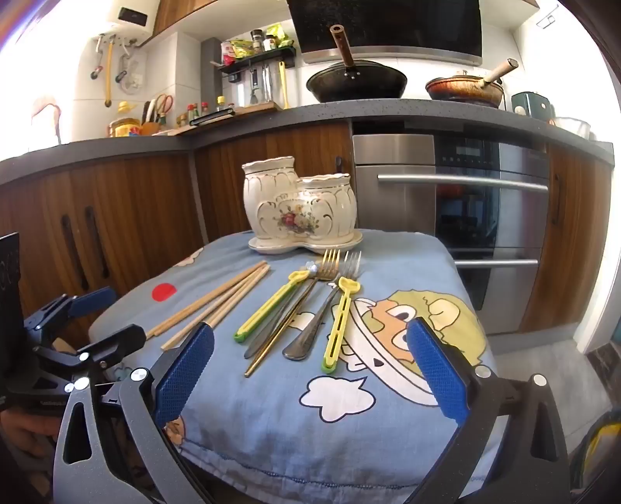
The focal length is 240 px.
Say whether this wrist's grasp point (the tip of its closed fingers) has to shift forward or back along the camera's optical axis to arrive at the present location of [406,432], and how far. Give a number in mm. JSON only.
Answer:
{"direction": "back", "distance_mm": 31}

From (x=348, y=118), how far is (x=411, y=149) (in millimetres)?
168

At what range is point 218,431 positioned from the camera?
110 mm

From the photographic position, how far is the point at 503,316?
1.919ft

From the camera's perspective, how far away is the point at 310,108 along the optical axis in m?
0.491

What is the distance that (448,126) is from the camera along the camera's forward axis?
485 mm

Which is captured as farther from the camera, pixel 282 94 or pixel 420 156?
pixel 282 94

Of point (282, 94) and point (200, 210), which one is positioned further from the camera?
point (282, 94)

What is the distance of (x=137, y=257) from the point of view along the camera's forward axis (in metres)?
0.467

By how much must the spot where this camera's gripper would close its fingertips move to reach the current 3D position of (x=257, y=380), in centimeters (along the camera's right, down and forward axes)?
(-3.9, 5.2, 2.1)

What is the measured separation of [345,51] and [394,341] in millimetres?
659

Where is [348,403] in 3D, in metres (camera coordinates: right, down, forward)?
(0.023, 0.091, 0.126)

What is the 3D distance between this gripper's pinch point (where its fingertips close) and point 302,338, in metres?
0.071

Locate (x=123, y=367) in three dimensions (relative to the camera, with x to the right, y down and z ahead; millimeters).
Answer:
(-181, 107, 159)

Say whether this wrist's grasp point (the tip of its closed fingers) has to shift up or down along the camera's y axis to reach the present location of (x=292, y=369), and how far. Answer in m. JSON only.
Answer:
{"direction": "down", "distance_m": 0.046}

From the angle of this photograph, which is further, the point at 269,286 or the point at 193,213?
the point at 193,213

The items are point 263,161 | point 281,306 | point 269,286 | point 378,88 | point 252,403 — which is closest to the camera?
point 252,403

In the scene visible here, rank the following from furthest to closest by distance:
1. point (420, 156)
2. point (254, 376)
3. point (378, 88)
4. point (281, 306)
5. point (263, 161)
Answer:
point (378, 88)
point (420, 156)
point (263, 161)
point (281, 306)
point (254, 376)

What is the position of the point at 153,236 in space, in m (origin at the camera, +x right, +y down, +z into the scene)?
(-0.405, -0.051, 0.516)

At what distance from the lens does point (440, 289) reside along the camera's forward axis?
0.235 meters

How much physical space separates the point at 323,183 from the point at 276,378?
252mm

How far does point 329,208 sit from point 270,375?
23.1cm

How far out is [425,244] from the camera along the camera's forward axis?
1.197ft

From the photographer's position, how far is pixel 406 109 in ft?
1.442

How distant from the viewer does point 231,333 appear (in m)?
0.202

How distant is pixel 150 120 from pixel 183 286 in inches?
39.58

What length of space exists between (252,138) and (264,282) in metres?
0.458
